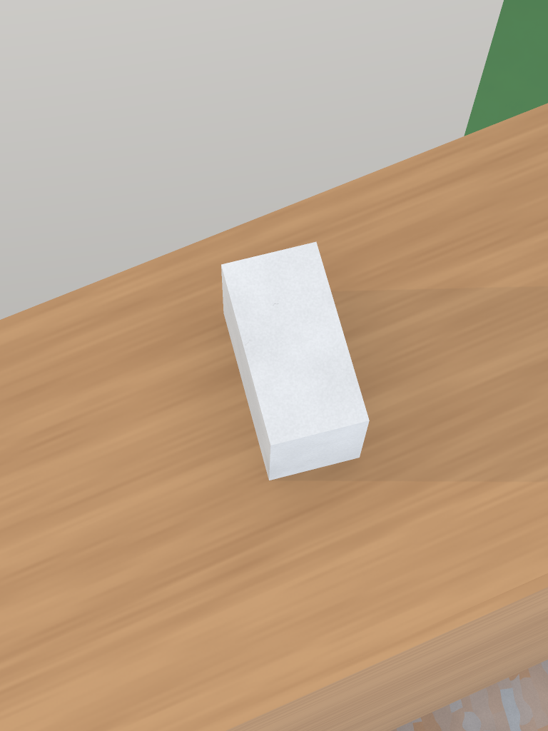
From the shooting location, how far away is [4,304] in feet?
5.98

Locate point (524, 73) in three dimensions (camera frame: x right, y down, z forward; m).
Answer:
(0.346, -0.405, 2.067)

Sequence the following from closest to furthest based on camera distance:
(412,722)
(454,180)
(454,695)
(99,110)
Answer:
(454,180), (454,695), (412,722), (99,110)

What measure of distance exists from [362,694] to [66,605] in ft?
0.48

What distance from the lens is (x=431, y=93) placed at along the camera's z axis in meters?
1.55

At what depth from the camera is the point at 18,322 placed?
1.648 feet

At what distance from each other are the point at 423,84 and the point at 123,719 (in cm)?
115.4

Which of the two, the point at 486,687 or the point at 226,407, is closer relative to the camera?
the point at 226,407

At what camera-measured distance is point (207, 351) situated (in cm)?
50.0

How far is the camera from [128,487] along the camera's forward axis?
48.5 centimetres

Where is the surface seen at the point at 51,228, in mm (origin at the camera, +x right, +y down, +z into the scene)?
(-246, -152, 1648)

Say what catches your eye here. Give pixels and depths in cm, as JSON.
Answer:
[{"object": "block", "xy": [293, 360], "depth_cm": 45.4}]

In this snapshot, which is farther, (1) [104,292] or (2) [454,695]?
(2) [454,695]

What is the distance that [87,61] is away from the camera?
1.34 metres

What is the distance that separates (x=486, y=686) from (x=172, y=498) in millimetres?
548

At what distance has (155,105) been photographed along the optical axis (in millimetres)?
1441

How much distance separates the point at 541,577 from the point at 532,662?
19.14 inches

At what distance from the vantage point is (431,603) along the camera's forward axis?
0.47 metres
